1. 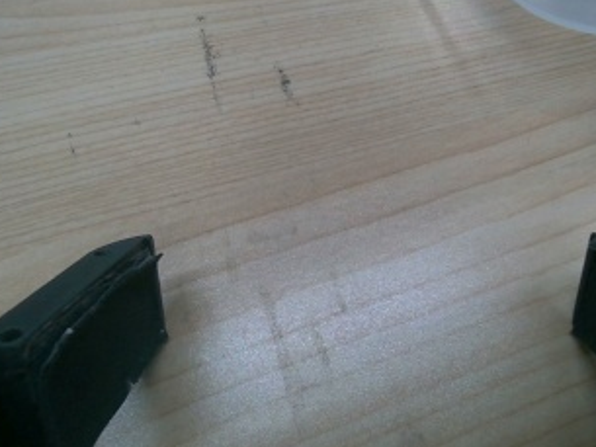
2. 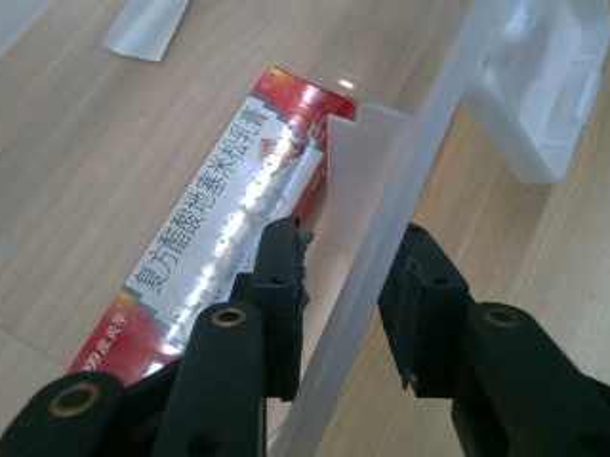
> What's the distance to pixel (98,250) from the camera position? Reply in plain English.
The distance from the camera to pixel (98,250) comes out to 17.9 cm.
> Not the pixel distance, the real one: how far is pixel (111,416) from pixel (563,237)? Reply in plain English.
In the real scene, pixel (111,416) and pixel (563,237) are separated by 18.3 cm, point to point.
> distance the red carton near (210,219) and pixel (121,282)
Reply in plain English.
The real-world distance between the red carton near (210,219) and pixel (121,282) is approximately 5.9 cm.
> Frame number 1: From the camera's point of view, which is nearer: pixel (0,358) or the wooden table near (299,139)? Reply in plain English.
Between pixel (0,358) and the wooden table near (299,139), the one more in the foreground is pixel (0,358).
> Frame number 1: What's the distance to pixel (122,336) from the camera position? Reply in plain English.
The camera is separated from pixel (122,336) by 7.5 cm.
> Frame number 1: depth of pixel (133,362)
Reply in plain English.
The distance between the lens and pixel (133,362) is 7.9 cm.
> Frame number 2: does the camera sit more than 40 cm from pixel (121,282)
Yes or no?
no
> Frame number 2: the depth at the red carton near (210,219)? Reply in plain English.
The distance between the lens and the red carton near (210,219) is 14.6 cm.
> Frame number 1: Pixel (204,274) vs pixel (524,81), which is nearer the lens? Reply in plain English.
Of pixel (204,274) and pixel (524,81), the lower depth value goes to pixel (204,274).
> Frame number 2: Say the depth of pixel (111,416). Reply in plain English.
Looking through the camera, pixel (111,416) is about 5.4 cm away.
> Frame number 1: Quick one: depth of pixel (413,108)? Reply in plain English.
Pixel (413,108) sits 12.5 cm from the camera.
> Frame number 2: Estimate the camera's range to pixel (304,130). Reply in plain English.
The z-distance from the camera to pixel (304,130) is 15.7 cm.
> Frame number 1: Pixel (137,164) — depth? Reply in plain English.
Pixel (137,164) has a depth from the camera of 12.1 cm.
